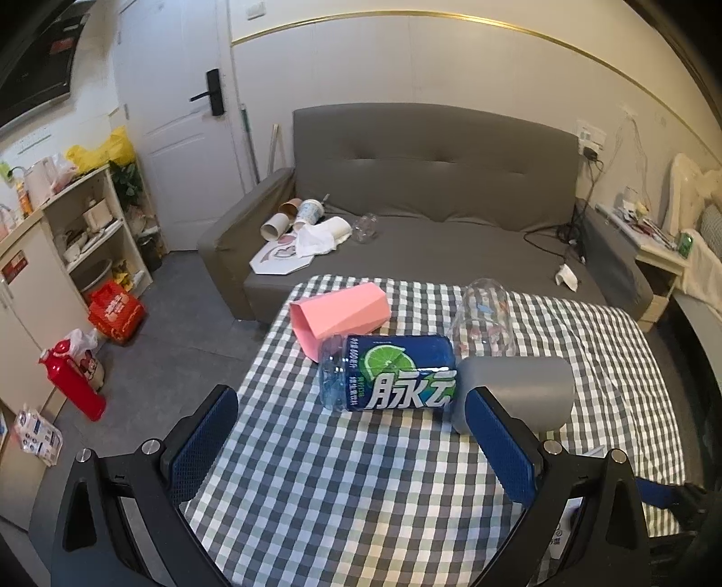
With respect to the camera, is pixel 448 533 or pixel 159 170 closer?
pixel 448 533

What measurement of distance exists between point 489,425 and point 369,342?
0.488 ft

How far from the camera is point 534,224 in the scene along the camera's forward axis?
889 millimetres

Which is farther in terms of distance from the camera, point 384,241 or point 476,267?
point 384,241

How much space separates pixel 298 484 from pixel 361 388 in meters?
0.102

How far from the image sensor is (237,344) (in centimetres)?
101.7

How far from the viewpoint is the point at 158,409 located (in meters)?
0.805

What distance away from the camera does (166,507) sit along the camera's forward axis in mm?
41

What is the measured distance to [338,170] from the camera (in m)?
0.991

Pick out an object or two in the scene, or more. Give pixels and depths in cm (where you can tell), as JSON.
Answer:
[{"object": "transparent printed glass", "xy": [485, 321]}, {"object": "clear blue drink bottle", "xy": [387, 371]}, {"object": "checked tablecloth", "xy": [343, 496], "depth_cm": 19.1}, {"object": "smooth matte grey cup", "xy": [519, 384], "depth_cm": 18.3}, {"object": "pink faceted cup", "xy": [339, 318], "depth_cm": 27.1}, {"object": "grey padded sofa", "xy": [451, 181], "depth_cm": 90.8}]

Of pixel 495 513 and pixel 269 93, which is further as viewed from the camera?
pixel 269 93

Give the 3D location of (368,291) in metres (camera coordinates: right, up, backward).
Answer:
(0.019, 0.019, -0.301)

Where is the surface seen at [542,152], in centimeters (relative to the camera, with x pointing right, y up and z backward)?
(72.6, 59.1, -73.8)

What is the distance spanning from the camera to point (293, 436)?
234 millimetres

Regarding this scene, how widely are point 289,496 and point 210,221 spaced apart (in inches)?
64.33

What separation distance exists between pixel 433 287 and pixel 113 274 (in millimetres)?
1719

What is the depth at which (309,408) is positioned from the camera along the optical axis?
25.7 centimetres

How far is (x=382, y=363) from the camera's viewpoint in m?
0.214
